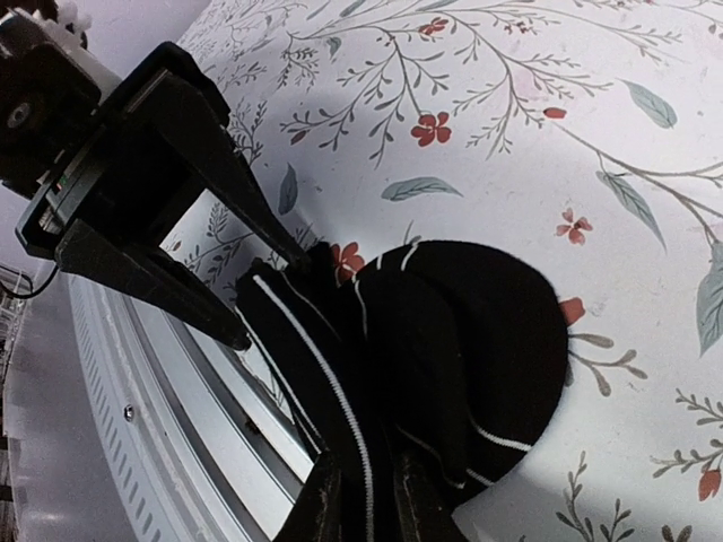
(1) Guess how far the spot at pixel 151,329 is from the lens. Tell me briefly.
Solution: The range from the camera to the spot at pixel 151,329 is 206 mm.
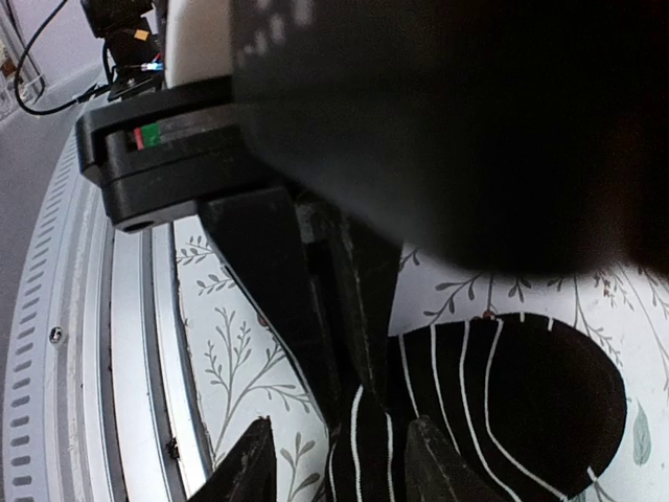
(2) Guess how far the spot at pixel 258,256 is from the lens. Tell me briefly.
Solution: The range from the camera to the spot at pixel 258,256 is 75 mm.
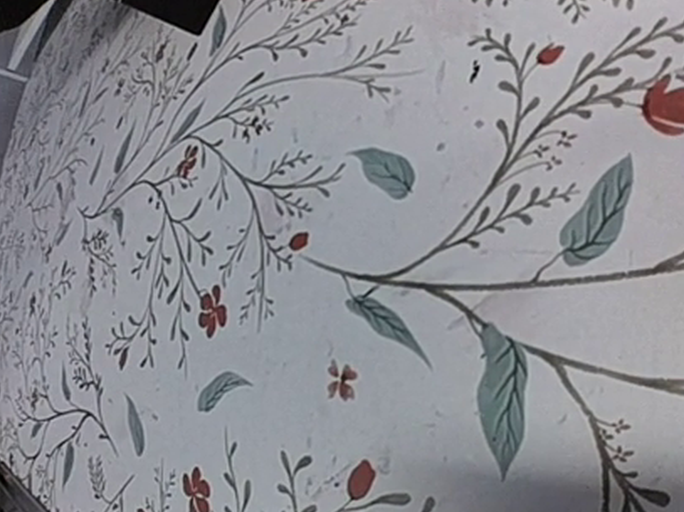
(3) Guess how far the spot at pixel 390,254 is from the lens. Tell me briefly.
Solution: The range from the camera to the spot at pixel 390,254 is 140 mm.
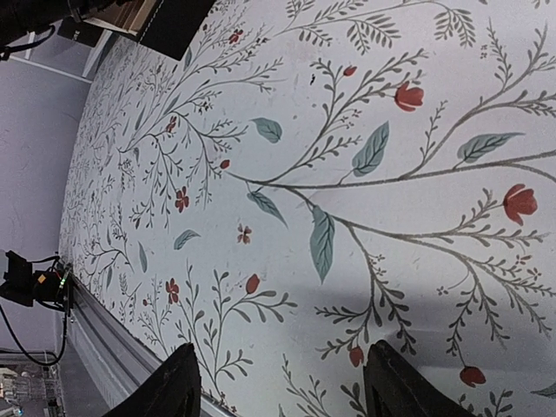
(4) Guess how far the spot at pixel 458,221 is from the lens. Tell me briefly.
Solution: The range from the camera to the spot at pixel 458,221 is 84 mm.
